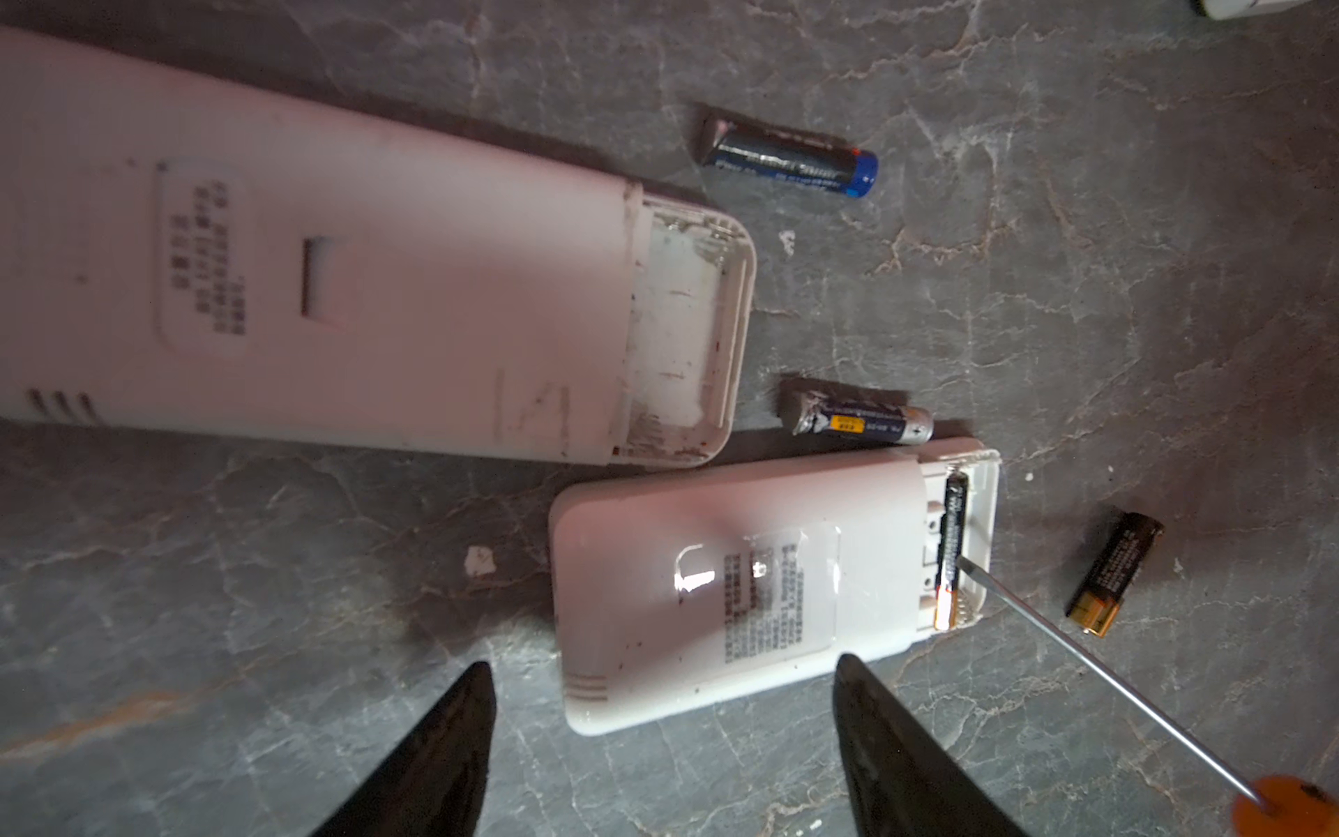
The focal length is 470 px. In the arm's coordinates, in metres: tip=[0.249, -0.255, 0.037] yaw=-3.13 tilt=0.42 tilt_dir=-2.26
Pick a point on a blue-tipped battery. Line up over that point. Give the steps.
Blue-tipped battery: at (741, 146)
Going straight down, the gripper lands at: (645, 651)
Error right in the picture ≈ 0.023 m
Error up in the picture ≈ 0.103 m
Picture right, in the arm's axes = (cos(yaw), sin(yaw)) = (cos(-3.13), sin(-3.13)) = (-1.000, -0.012)
Picture up, in the arm's axes = (-sin(yaw), cos(yaw)) = (0.012, -1.000)
Move = error right × picture right + error up × picture up = 0.023 × (-1.000, -0.012) + 0.103 × (0.012, -1.000) = (-0.022, -0.103) m
Goal = tip + move = (0.249, -0.255) + (-0.022, -0.103) = (0.227, -0.358) m
Length of the move = √((-0.022)² + (-0.103)²) = 0.105 m
Lined up to begin with (within 0.02 m)? 0.105 ≥ 0.02, so no
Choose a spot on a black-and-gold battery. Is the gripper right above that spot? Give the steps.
Black-and-gold battery: at (1099, 597)
Going straight down, the gripper lands at: (645, 651)
Error right in the picture ≈ 0.166 m
Error up in the picture ≈ -0.019 m (measured in the arm's xy plane; from this camera angle, the point appears above the landing spot)
Picture right, in the arm's axes = (cos(yaw), sin(yaw)) = (cos(-3.13), sin(-3.13)) = (-1.000, -0.012)
Picture up, in the arm's axes = (-sin(yaw), cos(yaw)) = (0.012, -1.000)
Move = error right × picture right + error up × picture up = 0.166 × (-1.000, -0.012) + (-0.019) × (0.012, -1.000) = (-0.166, 0.017) m
Goal = tip + move = (0.249, -0.255) + (-0.166, 0.017) = (0.083, -0.238) m
Length of the move = √((-0.166)² + 0.017²) = 0.167 m
Lined up (within 0.02 m)? 0.167 ≥ 0.02, so no
